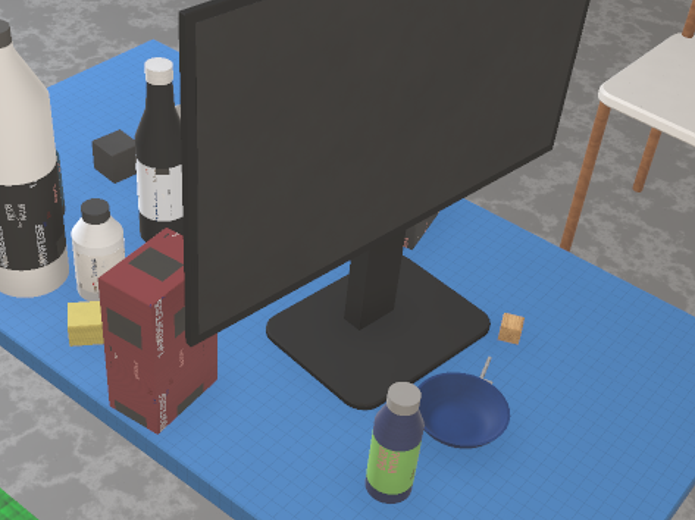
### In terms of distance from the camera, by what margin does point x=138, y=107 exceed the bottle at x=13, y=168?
by 427 mm

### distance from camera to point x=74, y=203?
The camera is 1341 mm from point x=74, y=203.

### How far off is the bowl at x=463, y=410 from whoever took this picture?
1122 mm or so.

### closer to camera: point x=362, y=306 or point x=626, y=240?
Going with point x=362, y=306.

